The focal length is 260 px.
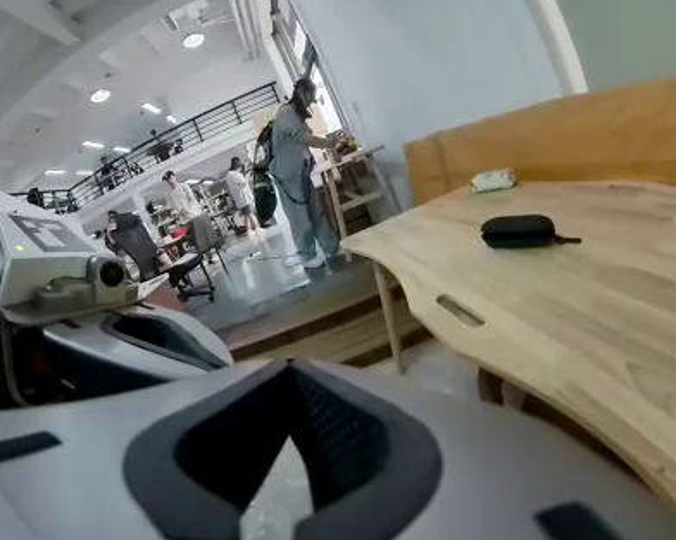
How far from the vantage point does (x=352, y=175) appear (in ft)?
9.097

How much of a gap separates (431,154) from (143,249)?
2461mm

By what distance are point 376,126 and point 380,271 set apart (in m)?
1.622

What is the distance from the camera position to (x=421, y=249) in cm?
73.1

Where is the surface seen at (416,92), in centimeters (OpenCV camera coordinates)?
(51.6, -104.7, 136.3)

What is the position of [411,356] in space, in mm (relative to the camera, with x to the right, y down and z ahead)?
(385, 449, 1362)

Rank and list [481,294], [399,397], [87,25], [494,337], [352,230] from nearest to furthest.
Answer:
[399,397], [494,337], [481,294], [87,25], [352,230]

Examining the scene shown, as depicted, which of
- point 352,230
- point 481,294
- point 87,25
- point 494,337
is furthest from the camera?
point 352,230

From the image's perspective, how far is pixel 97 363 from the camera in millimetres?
83

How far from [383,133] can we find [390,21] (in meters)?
0.923

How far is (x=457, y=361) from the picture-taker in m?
1.217

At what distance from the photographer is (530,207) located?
2.260 feet

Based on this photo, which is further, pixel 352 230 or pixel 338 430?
pixel 352 230

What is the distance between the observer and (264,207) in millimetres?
1881

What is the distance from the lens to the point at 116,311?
0.130 m

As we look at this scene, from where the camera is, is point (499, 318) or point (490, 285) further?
point (490, 285)

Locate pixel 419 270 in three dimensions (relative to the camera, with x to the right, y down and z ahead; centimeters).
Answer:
(19.7, 0.2, 63.2)

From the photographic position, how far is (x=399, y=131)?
5.854ft

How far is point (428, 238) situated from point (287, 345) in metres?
1.178

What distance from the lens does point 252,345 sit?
5.219 feet

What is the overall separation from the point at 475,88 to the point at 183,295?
8.849ft

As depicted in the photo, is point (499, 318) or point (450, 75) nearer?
point (499, 318)

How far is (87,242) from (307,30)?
3.400 m
